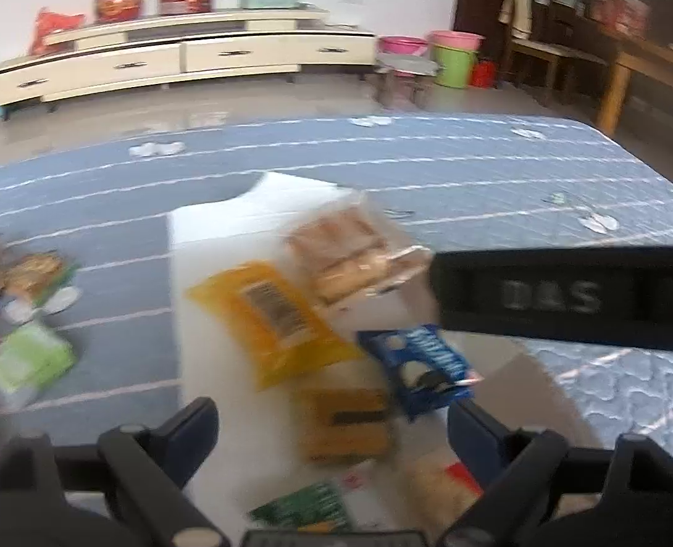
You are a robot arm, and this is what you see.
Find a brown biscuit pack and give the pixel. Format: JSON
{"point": [344, 423]}
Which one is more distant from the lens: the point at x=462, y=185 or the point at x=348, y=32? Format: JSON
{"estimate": "point at x=348, y=32"}
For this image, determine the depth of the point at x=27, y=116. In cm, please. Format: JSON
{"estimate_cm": 214.3}
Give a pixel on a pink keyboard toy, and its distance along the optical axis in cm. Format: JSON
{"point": null, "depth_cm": null}
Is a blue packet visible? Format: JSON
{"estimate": true}
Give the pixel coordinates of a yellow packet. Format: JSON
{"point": [269, 315]}
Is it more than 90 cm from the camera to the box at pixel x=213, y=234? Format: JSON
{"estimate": false}
